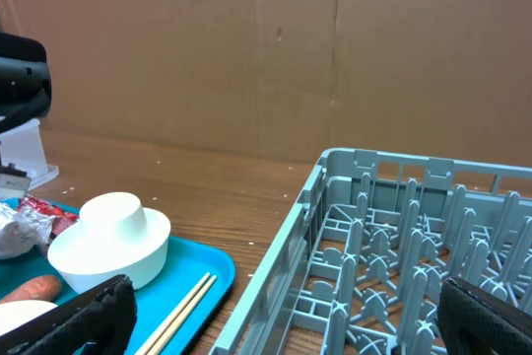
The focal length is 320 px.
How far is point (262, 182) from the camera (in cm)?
57.7
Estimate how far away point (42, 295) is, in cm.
30.7
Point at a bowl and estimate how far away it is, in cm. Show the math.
Position in the image: (114, 243)
Opposite edges: (80, 218), (151, 279)
Apparent span = sqrt((151 - 80)^2 + (279 - 218)^2) = 94 px
Physical span ≈ 9.4 cm
Depth = focal length * physical span / apparent span = 320 * 9.4 / 94 = 32.0 cm
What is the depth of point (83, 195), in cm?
52.9
